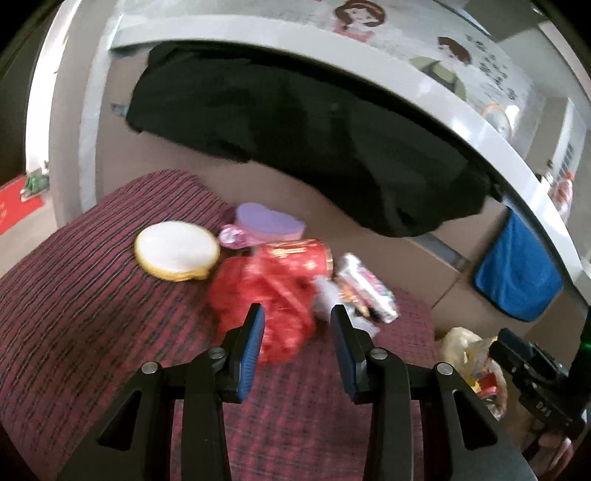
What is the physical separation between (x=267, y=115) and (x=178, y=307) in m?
0.281

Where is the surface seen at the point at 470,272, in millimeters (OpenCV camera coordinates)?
(334, 43, 341)

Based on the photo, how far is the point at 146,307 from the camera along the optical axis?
0.188 m

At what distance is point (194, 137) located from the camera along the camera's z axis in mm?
315

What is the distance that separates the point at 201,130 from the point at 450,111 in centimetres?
37.7

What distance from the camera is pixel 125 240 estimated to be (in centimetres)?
23.4

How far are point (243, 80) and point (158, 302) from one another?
32.2 centimetres

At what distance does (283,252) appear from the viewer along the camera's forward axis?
0.261 m

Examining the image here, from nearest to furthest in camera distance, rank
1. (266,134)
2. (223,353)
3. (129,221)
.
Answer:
1. (223,353)
2. (129,221)
3. (266,134)

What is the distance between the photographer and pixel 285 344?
177mm

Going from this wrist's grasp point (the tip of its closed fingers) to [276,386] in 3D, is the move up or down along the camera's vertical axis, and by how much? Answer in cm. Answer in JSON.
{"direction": "down", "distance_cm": 9.2}

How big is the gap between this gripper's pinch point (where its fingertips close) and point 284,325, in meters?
0.059

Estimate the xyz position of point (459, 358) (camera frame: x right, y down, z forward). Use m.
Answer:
(0.290, 0.194, 0.293)

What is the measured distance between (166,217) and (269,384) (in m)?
0.266

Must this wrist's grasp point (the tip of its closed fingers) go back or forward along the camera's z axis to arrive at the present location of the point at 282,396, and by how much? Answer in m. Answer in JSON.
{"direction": "forward", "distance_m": 0.046}

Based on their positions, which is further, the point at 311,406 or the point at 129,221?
the point at 129,221

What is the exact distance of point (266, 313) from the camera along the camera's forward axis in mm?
177

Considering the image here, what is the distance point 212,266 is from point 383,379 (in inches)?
9.33

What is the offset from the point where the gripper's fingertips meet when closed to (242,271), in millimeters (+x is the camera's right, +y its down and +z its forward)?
(-45, -16, 59)

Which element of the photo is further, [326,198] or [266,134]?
[326,198]

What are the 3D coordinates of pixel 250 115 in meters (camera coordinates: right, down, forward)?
(-0.069, -0.202, 0.296)

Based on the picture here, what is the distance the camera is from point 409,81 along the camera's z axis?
214 mm

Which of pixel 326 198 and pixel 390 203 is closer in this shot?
pixel 390 203

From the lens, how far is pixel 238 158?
345mm

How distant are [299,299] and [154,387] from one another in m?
0.151

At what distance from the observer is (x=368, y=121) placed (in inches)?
10.04

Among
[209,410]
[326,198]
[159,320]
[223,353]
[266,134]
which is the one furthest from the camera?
[326,198]
